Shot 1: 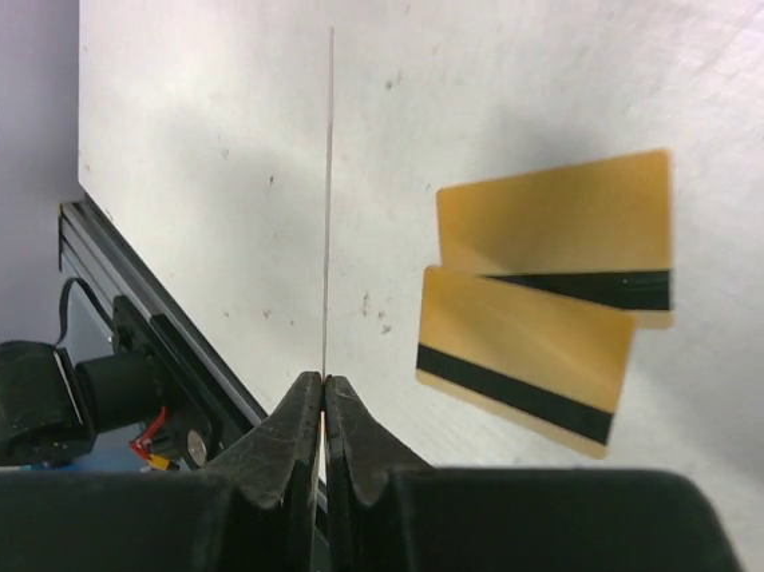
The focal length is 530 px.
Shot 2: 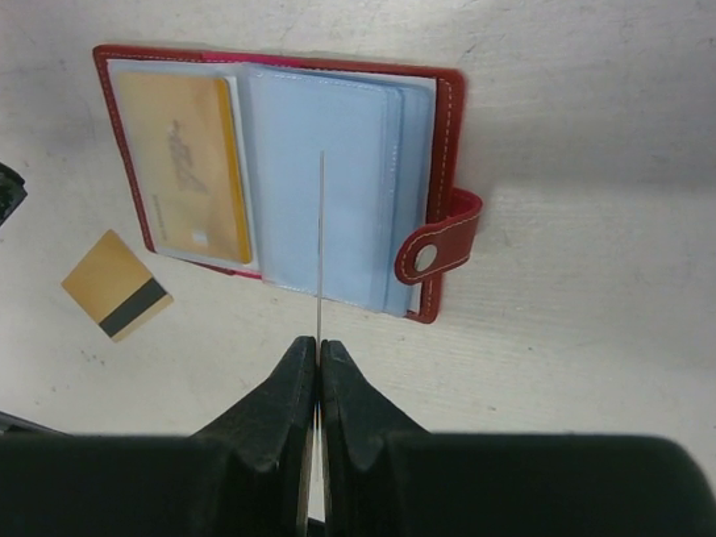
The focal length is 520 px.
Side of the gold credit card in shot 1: right.
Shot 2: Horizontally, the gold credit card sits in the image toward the left.
